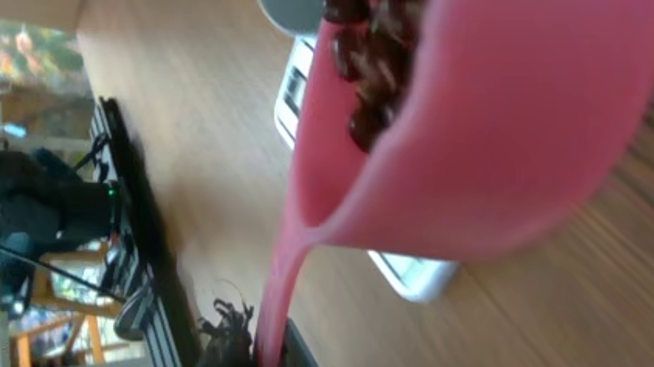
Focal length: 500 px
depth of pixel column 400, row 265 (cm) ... 24
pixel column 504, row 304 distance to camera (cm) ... 22
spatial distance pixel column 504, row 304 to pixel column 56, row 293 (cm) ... 202
